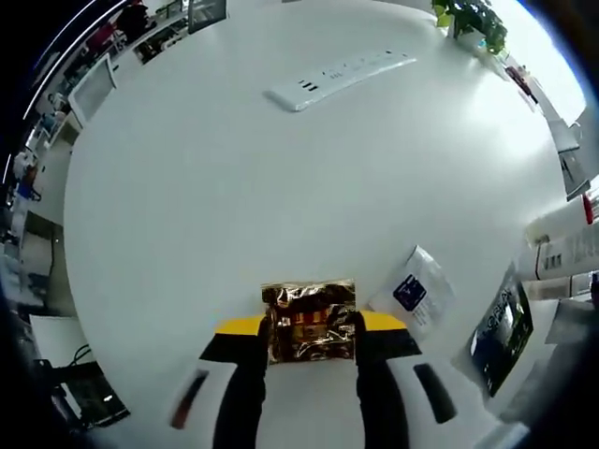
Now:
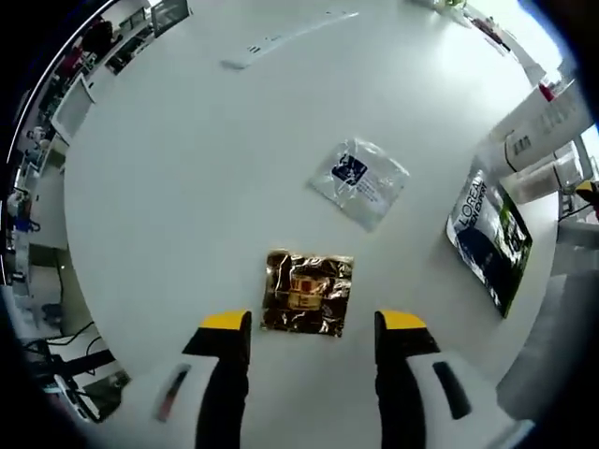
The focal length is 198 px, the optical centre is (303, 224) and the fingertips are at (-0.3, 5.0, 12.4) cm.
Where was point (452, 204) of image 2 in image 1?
[481, 317]
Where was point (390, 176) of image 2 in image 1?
[442, 299]
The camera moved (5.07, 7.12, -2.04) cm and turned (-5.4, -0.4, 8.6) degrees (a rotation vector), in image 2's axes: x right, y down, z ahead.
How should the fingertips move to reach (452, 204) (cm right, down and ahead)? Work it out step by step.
Same point in image 1: (481, 317)
Lens distortion: too large to triangulate
Depth ≈ 14.0 cm
Right of the camera ≈ 13.4 cm
Down from the camera ≈ -1.8 cm
From the fingertips = (right, down, depth) − fingertips = (13.4, -1.8, 14.0) − (-0.3, 5.0, 12.4) = (13.7, -6.8, 1.6) cm
Is that point where the fingertips would close? no
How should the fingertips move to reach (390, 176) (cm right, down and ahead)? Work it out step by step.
Same point in image 1: (442, 299)
Lens distortion: too large to triangulate
Depth ≈ 14.8 cm
Right of the camera ≈ 7.2 cm
Down from the camera ≈ -4.0 cm
From the fingertips = (right, down, depth) − fingertips = (7.2, -4.0, 14.8) − (-0.3, 5.0, 12.4) = (7.5, -9.0, 2.4) cm
Is that point where the fingertips would close? no
